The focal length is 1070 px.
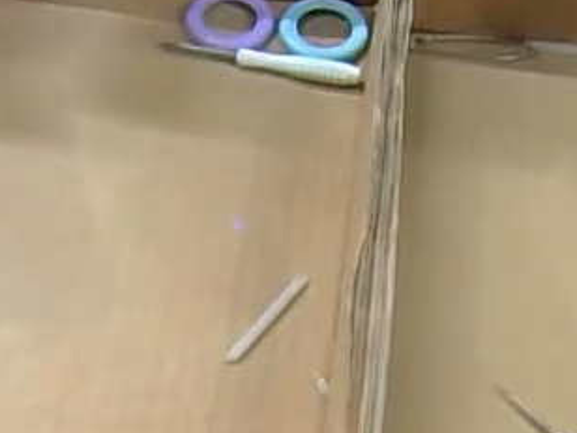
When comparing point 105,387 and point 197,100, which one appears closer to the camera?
point 105,387

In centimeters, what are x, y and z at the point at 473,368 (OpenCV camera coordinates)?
(6.5, 5.4, 38.0)

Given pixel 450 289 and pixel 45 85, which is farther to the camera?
pixel 45 85

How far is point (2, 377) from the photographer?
1.201ft

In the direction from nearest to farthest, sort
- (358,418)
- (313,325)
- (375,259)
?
1. (358,418)
2. (375,259)
3. (313,325)

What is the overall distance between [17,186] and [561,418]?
0.219m

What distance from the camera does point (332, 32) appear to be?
1.530 ft

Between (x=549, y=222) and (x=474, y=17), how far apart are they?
0.320 ft

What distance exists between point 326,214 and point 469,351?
0.074m

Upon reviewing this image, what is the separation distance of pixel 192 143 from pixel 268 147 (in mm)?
31

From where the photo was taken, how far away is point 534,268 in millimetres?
405

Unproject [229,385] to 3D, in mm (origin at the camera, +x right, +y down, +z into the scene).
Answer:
(-21, 59, 370)

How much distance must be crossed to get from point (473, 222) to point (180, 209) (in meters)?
0.113

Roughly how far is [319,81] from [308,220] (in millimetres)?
70

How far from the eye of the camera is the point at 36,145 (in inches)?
16.76

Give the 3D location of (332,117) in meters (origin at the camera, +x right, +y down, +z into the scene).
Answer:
(0.018, -0.040, 0.438)

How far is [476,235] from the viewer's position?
413 mm

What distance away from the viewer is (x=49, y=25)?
1.515 ft

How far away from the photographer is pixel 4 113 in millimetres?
433

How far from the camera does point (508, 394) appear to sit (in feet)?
1.224

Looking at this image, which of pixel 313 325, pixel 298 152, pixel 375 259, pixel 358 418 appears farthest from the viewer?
pixel 298 152

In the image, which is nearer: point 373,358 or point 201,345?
point 373,358

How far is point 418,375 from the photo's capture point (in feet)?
1.242
